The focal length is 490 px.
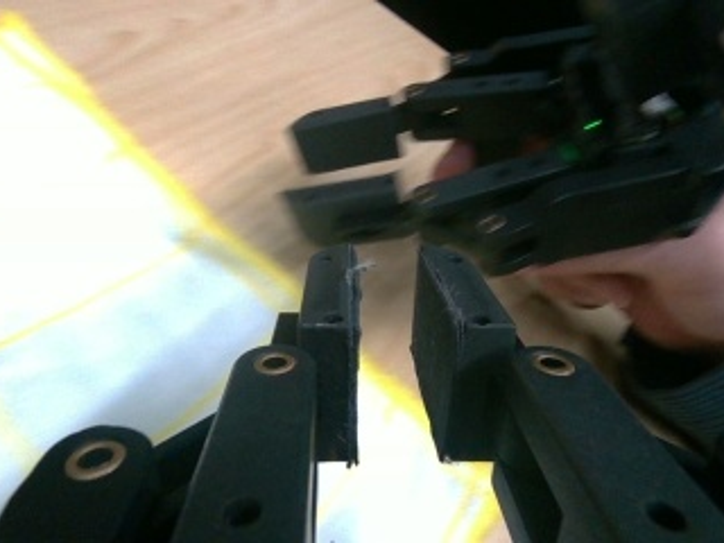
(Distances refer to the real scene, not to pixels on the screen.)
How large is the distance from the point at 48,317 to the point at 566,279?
18.8 cm

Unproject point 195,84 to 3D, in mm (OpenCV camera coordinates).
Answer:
(-84, -94, 242)

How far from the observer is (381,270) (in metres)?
0.220

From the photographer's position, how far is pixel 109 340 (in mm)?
150

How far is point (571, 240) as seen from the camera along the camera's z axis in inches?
5.77

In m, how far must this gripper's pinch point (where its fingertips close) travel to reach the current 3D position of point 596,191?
0.069

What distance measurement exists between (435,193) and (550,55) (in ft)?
0.243

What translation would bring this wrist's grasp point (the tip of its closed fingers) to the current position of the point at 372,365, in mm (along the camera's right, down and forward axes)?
(-1, 28, 72)

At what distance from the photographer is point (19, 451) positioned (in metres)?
0.123

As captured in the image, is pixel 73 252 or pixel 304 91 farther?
pixel 304 91

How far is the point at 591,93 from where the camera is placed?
0.513ft

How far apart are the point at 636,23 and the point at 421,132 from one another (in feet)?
0.246

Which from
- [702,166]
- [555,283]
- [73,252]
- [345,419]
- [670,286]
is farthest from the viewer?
[555,283]

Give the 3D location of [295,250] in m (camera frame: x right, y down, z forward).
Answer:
(-0.028, -0.009, 0.205)

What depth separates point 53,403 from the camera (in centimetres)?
13.3

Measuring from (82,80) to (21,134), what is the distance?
4.5 centimetres

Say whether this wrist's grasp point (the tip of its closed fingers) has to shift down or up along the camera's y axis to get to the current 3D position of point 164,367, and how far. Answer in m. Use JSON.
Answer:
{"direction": "down", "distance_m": 0.023}

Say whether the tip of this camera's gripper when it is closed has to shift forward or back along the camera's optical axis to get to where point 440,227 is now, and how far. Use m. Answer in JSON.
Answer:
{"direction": "forward", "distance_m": 0.038}

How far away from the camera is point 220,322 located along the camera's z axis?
17.0 centimetres

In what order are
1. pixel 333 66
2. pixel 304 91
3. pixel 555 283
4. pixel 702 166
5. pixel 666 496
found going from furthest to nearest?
pixel 333 66 → pixel 304 91 → pixel 555 283 → pixel 702 166 → pixel 666 496

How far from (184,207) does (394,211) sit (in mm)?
90

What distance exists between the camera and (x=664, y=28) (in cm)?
13.1

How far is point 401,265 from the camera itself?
22.7 cm

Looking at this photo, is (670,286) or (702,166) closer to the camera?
(702,166)

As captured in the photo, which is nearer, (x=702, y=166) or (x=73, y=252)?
(x=702, y=166)

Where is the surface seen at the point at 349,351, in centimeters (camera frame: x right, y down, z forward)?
(-0.2, 1.2, 7.6)

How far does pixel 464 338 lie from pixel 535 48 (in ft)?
0.463
